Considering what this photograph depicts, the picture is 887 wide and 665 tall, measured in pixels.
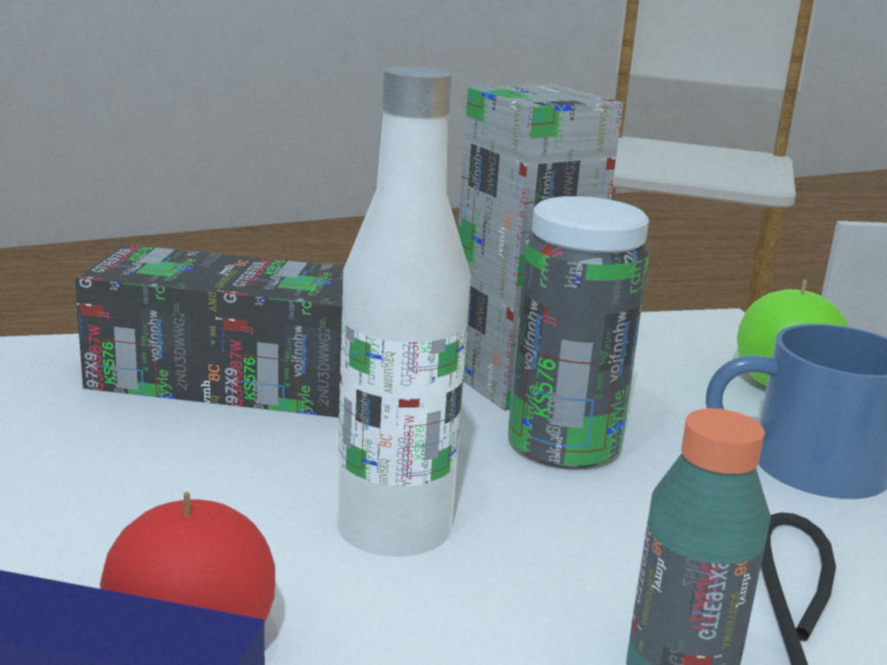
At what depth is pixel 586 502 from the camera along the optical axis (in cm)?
58.3

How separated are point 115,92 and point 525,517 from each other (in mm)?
2659

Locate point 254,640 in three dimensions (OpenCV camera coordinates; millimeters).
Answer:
(-67, 109, 375)

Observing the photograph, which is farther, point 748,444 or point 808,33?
point 808,33

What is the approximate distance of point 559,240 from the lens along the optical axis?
0.568 metres

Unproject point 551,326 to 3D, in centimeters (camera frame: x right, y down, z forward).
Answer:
(5.9, -0.3, 58.3)

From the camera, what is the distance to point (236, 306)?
25.18 inches

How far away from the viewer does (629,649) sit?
1.491ft

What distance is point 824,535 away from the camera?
55.4 cm

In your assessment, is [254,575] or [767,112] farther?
[767,112]

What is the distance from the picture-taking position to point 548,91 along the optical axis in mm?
665

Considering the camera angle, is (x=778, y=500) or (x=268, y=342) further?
(x=268, y=342)

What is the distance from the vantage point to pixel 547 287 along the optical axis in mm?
578

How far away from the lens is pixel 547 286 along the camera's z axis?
57.8 cm

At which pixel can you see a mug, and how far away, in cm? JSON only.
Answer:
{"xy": [820, 409], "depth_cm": 59.0}

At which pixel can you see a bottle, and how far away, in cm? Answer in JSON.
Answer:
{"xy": [702, 547], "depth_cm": 40.8}

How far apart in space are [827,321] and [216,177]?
266.6cm

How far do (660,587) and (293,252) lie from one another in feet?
8.848

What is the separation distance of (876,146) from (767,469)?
434.6cm
